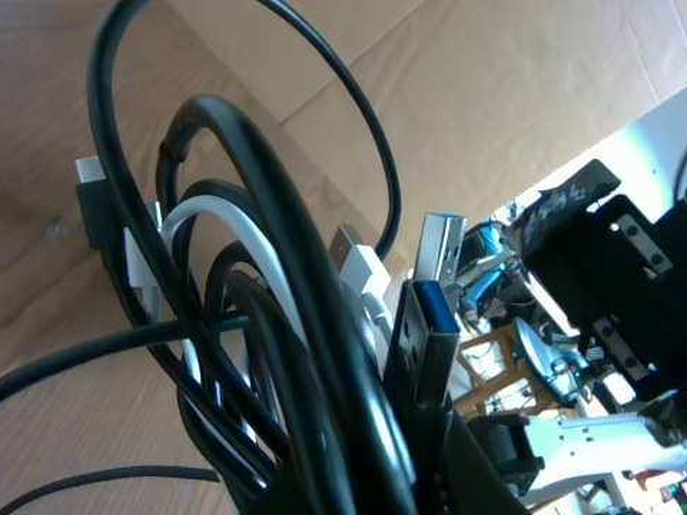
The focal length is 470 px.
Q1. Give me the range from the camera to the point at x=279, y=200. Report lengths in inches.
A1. 2.9

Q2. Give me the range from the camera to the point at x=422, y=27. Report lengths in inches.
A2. 30.3

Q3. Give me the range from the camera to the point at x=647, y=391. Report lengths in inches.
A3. 9.0

